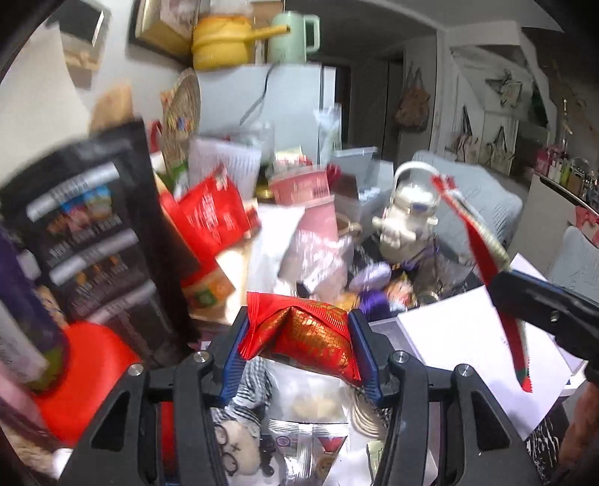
<question>What's the camera depth reading for the spot at (331, 267), in inches? Number only.</question>
<answer>8.9</answer>
<question>Depth reading at the red-gold foil packet, in inches? Number only.</question>
<answer>3.8</answer>
<question>Estimate depth: the spot at (391, 158). I need it in inches. Number only.</question>
<answer>98.8</answer>
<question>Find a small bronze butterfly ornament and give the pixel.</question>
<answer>Not in view</answer>
<question>Find a white box and give the pixel.</question>
<answer>(483, 343)</answer>
